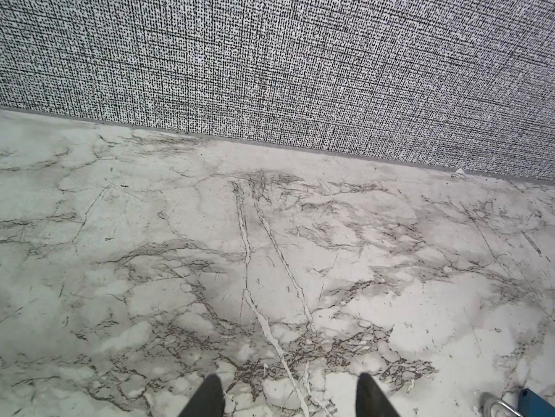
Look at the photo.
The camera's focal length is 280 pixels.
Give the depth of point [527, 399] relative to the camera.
Depth: 26.7 centimetres.
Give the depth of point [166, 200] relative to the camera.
Depth: 35.4 centimetres.
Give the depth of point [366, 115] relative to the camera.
Depth: 48.9 centimetres.
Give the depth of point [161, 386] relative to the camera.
Depth: 23.0 centimetres.
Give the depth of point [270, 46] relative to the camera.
Depth: 40.9 centimetres.
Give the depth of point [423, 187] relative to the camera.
Depth: 47.8 centimetres.
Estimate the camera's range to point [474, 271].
Close to 38.0 centimetres.
